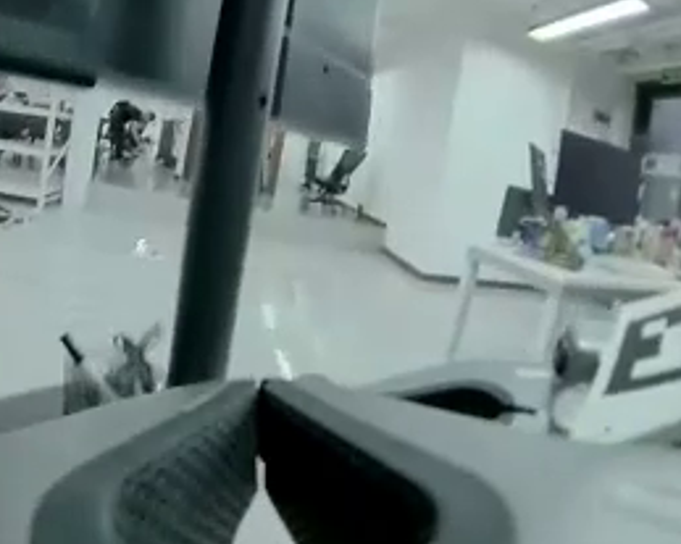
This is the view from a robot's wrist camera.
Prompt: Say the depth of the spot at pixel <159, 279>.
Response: 2.38 m.

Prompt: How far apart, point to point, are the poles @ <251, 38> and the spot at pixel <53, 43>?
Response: 0.14 m.

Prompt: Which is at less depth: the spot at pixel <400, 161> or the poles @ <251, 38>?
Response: The poles @ <251, 38>.

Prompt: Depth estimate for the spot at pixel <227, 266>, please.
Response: 0.29 m.

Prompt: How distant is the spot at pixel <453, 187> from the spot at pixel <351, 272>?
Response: 1.21 m.

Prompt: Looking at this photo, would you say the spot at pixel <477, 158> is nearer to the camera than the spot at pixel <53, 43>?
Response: No.

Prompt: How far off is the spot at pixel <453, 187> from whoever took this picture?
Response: 3.64 m.

